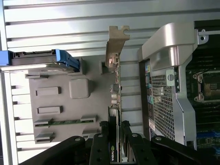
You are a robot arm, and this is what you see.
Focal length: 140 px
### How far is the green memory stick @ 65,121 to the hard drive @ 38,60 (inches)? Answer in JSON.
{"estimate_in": 7.5}

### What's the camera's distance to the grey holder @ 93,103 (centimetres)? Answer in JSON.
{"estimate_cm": 33.9}

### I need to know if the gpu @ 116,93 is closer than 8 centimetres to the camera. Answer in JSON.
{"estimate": false}

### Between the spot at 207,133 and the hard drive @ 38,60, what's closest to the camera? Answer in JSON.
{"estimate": "hard drive @ 38,60"}

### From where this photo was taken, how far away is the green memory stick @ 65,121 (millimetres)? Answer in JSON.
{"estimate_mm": 329}

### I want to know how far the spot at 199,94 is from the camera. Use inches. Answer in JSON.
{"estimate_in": 12.8}

